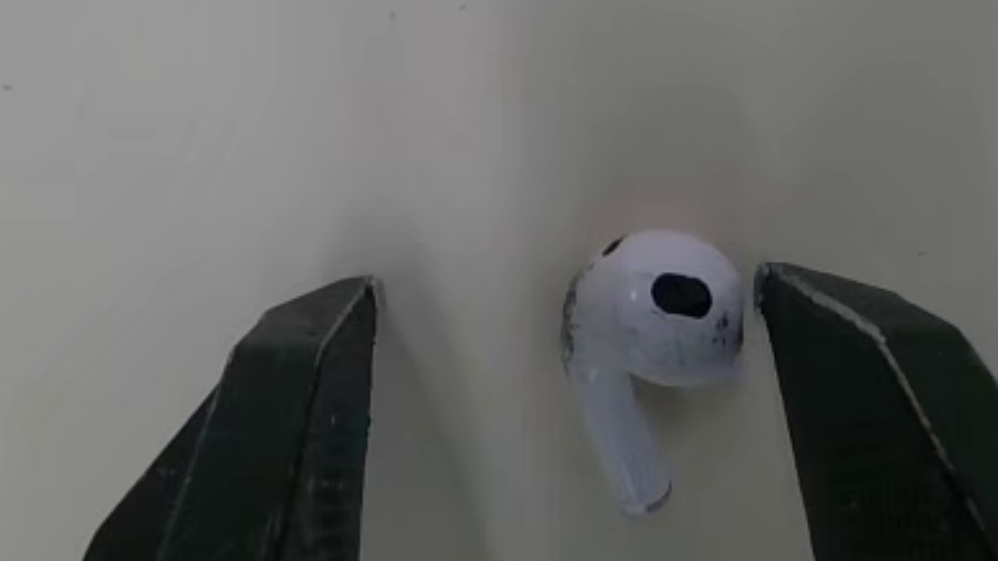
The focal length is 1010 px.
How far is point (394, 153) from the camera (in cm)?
10.2
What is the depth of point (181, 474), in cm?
7.0
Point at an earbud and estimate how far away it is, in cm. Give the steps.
Pixel: (662, 320)
Endpoints: (592, 438), (702, 239)
Size in pixels = sqrt((702 - 592)^2 + (438 - 239)^2) = 227 px
Physical size ≈ 2.3 cm
Depth = focal length * physical size / size in pixels = 1010 * 2.3 / 227 = 10.2 cm
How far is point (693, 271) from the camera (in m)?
0.100
